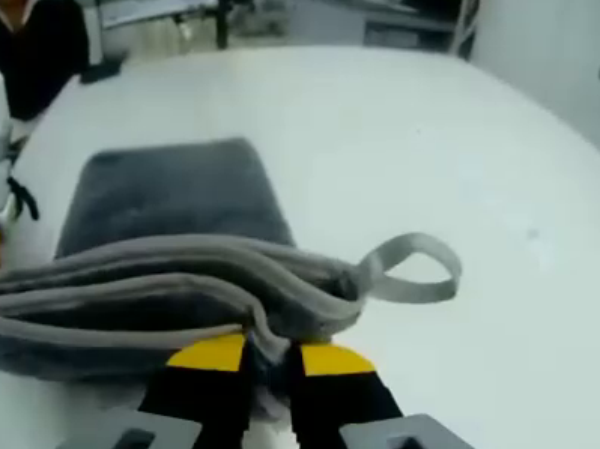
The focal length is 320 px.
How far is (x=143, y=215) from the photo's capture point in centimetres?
25.2

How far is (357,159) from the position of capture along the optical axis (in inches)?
14.79

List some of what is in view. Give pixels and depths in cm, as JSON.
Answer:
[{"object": "white desk", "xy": [483, 164], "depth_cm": 40.5}, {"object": "grey towel", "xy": [167, 269], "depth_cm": 12.6}]

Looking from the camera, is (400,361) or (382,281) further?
(382,281)

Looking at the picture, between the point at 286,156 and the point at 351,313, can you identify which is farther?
the point at 286,156

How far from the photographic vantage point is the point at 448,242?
29.1cm

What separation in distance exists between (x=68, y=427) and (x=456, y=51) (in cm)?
300.2

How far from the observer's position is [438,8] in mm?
2643

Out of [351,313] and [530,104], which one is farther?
[530,104]

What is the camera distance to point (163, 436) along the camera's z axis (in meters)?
0.05

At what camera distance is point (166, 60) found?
0.62m

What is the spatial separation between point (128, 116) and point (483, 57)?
9.050 ft

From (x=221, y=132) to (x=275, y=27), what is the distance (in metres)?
3.50

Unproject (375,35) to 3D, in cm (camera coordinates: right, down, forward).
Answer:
(58.0, -133.8, 196.2)

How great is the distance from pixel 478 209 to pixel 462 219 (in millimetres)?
38

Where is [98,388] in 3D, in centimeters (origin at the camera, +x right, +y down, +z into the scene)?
(-12.7, 11.3, 15.9)

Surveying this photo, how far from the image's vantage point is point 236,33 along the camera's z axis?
3.36m

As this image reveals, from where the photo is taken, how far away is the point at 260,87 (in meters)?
0.51
